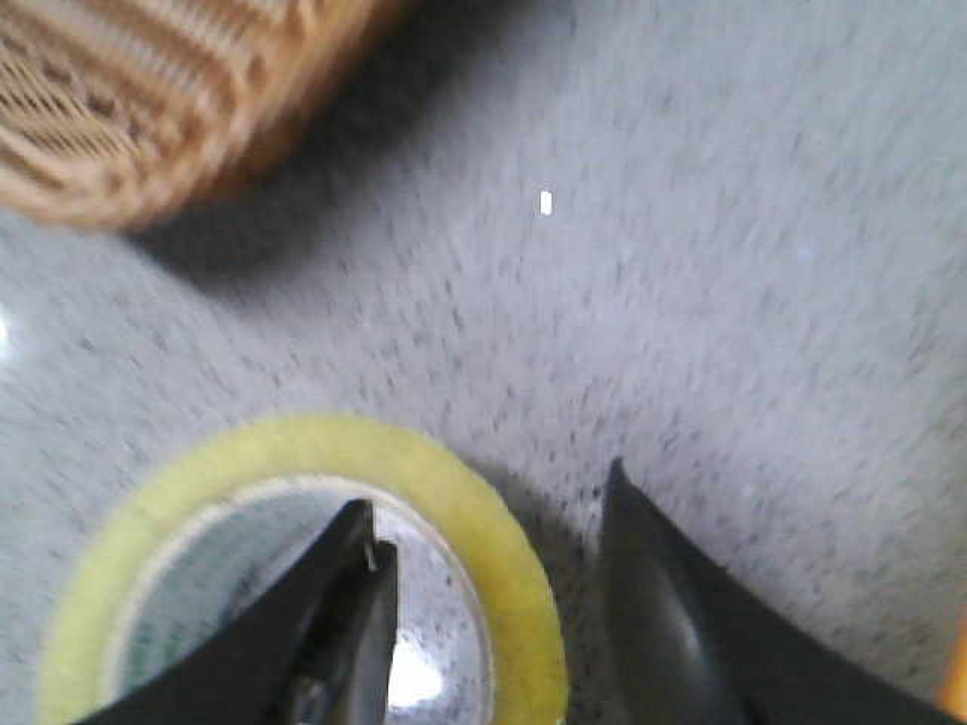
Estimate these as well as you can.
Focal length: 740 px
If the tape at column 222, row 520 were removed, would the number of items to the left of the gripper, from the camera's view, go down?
yes
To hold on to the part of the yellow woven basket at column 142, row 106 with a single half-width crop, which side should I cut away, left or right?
right
